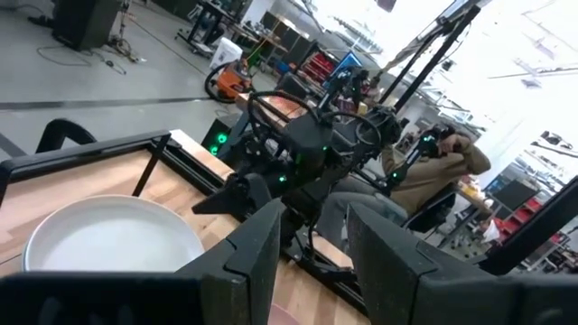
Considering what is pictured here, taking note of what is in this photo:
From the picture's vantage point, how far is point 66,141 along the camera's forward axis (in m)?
0.510

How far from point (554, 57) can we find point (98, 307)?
507.8 cm

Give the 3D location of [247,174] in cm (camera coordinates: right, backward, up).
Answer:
(-6.4, -42.7, -1.5)

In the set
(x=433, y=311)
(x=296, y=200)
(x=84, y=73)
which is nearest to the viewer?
(x=433, y=311)

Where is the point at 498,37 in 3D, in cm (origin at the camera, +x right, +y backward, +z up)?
(273.4, -380.2, 167.4)

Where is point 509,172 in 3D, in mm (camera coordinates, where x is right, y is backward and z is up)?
(3050, -4035, -115)

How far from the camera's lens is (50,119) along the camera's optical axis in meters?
1.786

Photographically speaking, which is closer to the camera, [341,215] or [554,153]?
[341,215]

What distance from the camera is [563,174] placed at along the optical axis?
3804 millimetres

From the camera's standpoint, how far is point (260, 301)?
2.63 inches

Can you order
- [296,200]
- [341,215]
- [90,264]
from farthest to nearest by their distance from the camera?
[341,215] > [296,200] > [90,264]

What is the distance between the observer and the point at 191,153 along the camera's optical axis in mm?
748

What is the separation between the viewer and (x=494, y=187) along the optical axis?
161.59 inches

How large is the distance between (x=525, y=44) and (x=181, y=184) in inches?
187.23

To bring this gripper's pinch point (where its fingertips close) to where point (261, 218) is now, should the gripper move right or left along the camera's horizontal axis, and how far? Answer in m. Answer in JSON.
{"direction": "left", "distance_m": 0.019}

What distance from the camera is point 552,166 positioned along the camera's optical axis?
385.5 centimetres

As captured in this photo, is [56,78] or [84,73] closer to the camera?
[56,78]

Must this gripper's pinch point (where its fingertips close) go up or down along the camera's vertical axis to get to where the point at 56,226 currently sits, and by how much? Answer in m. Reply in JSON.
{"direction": "down", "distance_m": 0.049}

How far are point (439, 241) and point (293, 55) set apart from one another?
3.362 meters

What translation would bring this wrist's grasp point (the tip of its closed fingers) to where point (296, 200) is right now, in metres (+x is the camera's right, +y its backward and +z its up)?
(0.001, -0.497, -0.056)

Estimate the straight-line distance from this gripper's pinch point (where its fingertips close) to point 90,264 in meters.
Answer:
0.332

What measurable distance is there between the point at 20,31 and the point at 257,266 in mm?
3454

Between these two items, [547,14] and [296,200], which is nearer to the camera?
[296,200]

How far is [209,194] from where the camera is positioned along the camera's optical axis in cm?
64.2

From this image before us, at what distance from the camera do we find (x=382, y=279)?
7.5 centimetres

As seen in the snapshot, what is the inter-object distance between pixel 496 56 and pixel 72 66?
4.844 metres

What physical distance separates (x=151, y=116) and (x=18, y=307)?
281.6 cm
